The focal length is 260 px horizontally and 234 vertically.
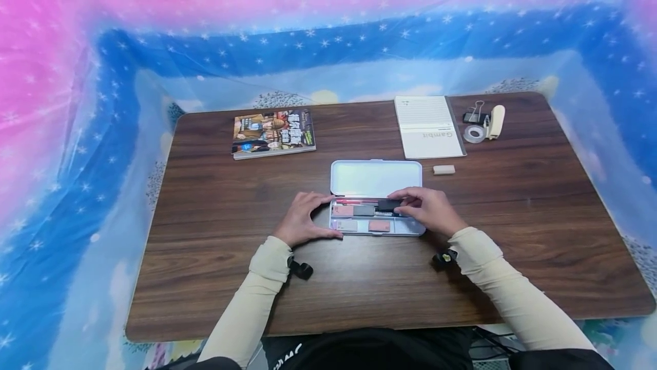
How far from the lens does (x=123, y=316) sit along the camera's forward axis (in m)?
0.476

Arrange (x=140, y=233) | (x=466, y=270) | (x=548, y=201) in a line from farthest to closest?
1. (x=548, y=201)
2. (x=140, y=233)
3. (x=466, y=270)

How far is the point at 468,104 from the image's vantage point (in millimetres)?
701

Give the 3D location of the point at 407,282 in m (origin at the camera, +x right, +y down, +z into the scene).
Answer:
(0.146, 0.209, 0.506)

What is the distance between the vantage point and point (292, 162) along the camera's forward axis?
63.2 centimetres

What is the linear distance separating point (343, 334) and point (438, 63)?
68.3 cm

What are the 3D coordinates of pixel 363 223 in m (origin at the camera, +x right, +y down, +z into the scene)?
(0.065, 0.087, 0.546)

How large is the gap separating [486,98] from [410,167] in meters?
0.372

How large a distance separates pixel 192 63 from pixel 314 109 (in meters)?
0.299

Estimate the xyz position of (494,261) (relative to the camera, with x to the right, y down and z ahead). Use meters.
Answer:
(0.260, 0.133, 0.413)

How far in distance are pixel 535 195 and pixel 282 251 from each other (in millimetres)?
575

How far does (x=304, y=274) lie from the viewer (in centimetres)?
49.8

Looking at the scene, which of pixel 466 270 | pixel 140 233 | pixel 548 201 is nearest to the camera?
pixel 466 270

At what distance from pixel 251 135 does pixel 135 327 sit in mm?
496

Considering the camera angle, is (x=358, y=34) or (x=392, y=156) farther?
(x=392, y=156)

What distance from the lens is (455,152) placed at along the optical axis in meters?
0.626

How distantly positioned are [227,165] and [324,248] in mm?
326

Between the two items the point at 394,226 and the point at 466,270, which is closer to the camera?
the point at 466,270

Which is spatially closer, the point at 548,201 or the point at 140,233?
the point at 140,233

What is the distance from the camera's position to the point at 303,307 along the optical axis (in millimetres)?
491

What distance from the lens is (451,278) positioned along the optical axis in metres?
0.512

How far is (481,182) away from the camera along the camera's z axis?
594mm

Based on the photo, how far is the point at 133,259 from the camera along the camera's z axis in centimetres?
51.4
